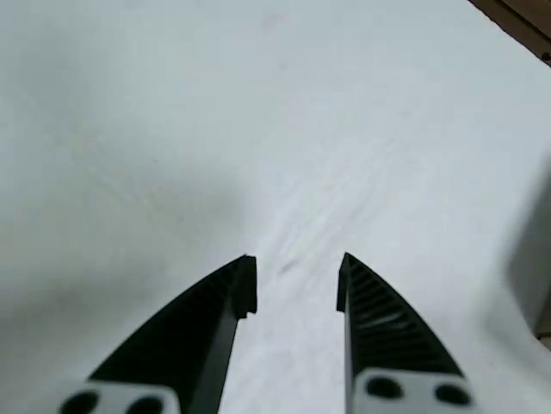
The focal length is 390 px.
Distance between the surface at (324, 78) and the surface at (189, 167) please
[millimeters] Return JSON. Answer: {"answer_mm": 111}
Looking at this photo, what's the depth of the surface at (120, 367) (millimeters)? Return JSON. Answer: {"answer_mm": 82}
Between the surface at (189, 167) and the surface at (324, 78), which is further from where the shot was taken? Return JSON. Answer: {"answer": "surface at (324, 78)"}
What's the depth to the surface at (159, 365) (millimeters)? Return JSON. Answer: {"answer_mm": 83}
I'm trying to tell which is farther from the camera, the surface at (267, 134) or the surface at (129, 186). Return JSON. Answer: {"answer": "surface at (267, 134)"}
